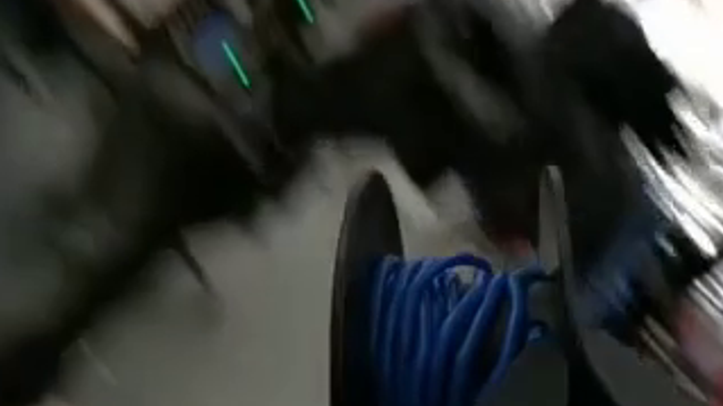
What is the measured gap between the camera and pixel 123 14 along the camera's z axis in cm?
203.1

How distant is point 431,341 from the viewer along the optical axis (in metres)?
0.116

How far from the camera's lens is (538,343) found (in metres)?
0.095

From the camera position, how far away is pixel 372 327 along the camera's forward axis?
0.404 feet

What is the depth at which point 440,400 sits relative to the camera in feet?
0.369

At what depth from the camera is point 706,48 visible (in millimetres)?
4405

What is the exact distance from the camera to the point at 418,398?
0.371 ft

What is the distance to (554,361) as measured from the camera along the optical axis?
0.289ft
